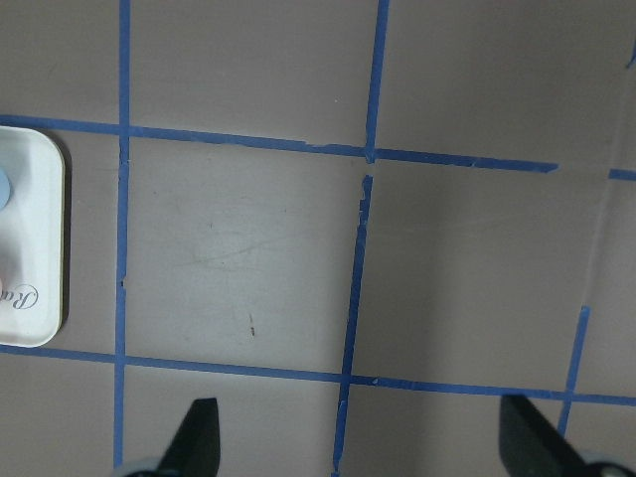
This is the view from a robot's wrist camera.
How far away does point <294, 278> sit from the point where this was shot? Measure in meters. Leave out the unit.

0.474

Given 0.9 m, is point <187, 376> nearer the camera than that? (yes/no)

yes

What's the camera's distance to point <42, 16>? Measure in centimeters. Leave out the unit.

42.9

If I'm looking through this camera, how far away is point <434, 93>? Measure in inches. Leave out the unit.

17.3

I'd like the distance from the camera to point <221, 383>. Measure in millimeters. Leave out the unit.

496

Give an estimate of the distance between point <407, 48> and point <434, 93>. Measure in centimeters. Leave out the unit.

5.0

